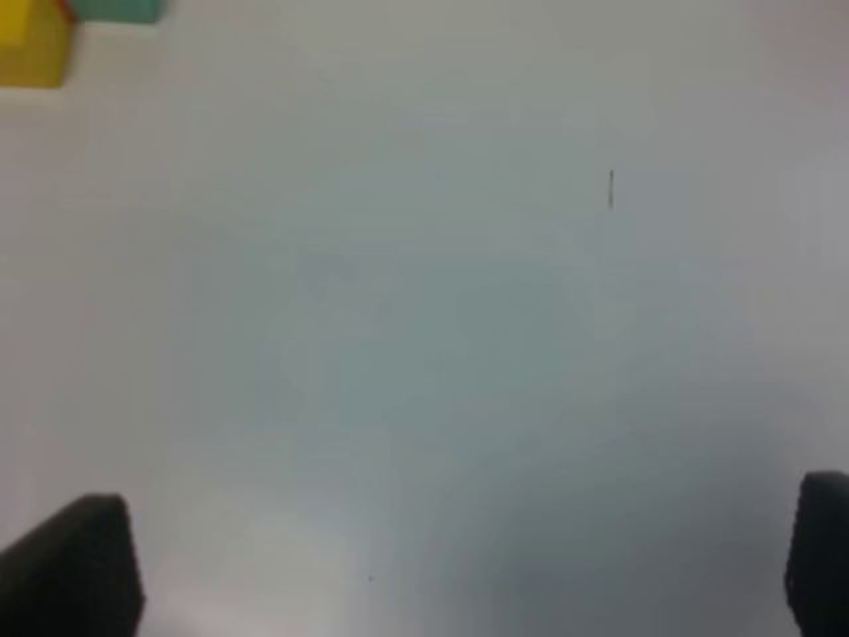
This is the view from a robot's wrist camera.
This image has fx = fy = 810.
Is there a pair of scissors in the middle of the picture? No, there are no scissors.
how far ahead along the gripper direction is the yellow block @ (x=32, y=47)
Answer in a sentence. The axial distance from the jaws to the yellow block @ (x=32, y=47) is 0.309 m.
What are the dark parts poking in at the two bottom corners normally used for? They are gripper fingers, used for grasping and holding objects.
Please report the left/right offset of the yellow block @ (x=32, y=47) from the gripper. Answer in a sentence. For the fingers to line up with the yellow block @ (x=32, y=47), the hand should shift 0.178 m left.
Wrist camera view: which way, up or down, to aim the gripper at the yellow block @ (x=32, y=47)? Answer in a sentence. For the fingers to point right at the yellow block @ (x=32, y=47), the wrist-cam view says move up.
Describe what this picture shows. A mostly bare, pale surface with a short thin dark mark on it, parts of yellow and green objects at the top left, and black gripper fingers at the bottom corners.
